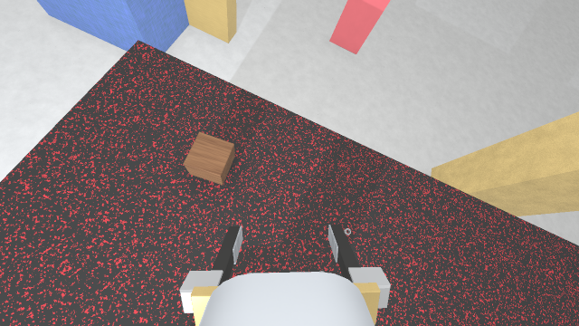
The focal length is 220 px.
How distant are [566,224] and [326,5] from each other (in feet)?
7.779

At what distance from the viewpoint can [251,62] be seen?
143.9cm

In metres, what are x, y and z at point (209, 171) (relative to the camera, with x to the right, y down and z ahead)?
(-0.108, 0.012, 0.300)

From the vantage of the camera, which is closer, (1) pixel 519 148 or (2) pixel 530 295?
(2) pixel 530 295

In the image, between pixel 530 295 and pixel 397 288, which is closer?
pixel 397 288

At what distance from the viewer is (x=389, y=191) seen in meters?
0.410

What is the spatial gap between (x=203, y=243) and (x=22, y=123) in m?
1.371

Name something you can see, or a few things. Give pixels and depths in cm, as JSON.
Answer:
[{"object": "cube", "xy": [210, 158], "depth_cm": 30.7}]

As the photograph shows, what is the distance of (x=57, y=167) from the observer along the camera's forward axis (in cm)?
30.9

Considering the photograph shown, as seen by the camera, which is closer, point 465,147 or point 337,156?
point 337,156

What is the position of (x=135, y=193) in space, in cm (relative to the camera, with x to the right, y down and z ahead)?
(-22.1, 4.3, 31.9)

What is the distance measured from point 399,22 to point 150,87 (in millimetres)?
2226

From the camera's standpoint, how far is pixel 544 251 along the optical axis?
0.440 metres

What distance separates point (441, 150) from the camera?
1.537 metres

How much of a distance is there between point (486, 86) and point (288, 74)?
5.656ft

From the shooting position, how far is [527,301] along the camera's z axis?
39.6 cm

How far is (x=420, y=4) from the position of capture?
2.075m

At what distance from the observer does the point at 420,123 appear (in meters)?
1.579
